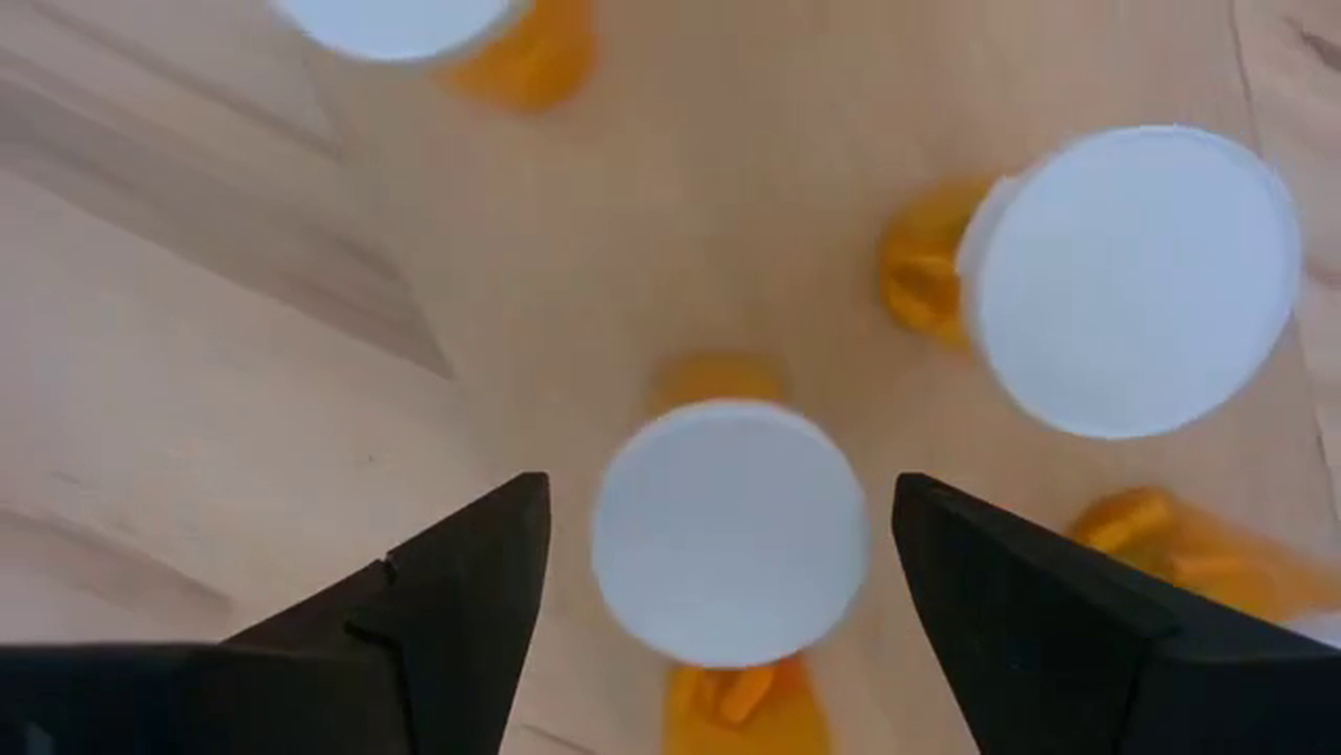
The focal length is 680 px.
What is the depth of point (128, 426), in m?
0.23
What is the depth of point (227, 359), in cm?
22.2
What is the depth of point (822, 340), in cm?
16.7
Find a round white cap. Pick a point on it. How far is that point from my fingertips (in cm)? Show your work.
Where the fingertips would meet: pixel (729, 497), depth ~ 10.9 cm
Round white cap: pixel (374, 30), depth ~ 9.6 cm
Ahead = object depth - fingertip depth = 9.6 - 10.9 = -1.3 cm
Right of the fingertips ~ -5.2 cm
Down from the fingertips ~ -6.9 cm
Total distance = sqrt(ahead**2 + right**2 + down**2) = sqrt((-1.3)**2 + (-5.2)**2 + (-6.9)**2) = 8.7 cm
